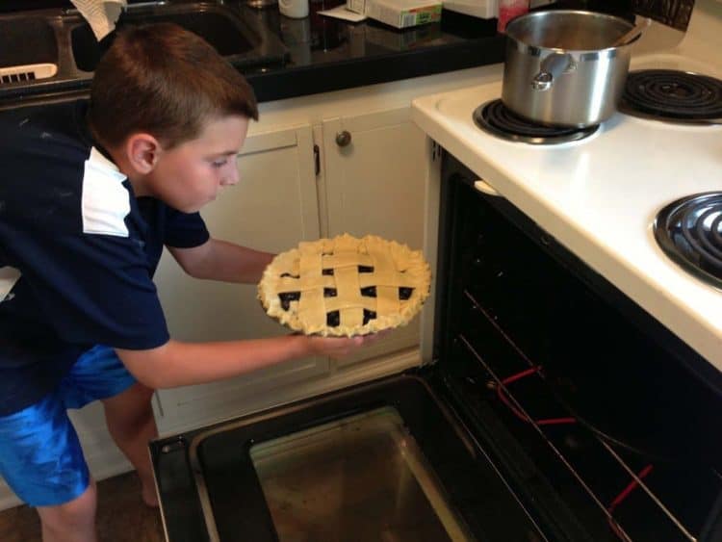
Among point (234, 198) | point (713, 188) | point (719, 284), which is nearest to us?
point (719, 284)

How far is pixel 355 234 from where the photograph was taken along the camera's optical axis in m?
1.50

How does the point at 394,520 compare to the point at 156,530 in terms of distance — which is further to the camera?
the point at 156,530

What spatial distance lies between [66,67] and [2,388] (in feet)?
1.93

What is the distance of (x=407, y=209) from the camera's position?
1.51m

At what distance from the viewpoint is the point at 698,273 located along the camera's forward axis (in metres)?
0.64

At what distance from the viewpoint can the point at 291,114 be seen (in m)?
1.27

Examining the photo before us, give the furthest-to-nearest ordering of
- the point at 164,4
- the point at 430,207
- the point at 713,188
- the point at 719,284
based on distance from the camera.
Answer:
the point at 164,4, the point at 430,207, the point at 713,188, the point at 719,284

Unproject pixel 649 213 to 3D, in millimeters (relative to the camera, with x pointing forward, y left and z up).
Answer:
(737, -311, 62)

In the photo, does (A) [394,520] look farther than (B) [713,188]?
Yes

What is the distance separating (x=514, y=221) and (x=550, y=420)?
0.39 m

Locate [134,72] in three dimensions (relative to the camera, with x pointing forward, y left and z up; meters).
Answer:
(0.80, 0.27, 0.23)

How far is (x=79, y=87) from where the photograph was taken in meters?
1.15

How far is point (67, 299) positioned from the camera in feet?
2.65

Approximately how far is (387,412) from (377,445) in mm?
57

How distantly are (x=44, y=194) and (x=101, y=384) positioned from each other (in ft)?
1.81

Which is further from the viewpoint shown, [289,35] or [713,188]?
[289,35]

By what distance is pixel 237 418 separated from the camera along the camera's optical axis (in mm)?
1086

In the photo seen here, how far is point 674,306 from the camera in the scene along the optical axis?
61 cm

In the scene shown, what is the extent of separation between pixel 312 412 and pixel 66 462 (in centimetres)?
40

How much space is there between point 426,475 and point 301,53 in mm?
788

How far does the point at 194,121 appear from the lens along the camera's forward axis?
81 centimetres

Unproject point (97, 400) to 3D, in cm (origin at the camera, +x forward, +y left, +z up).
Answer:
(130, 50, -25)
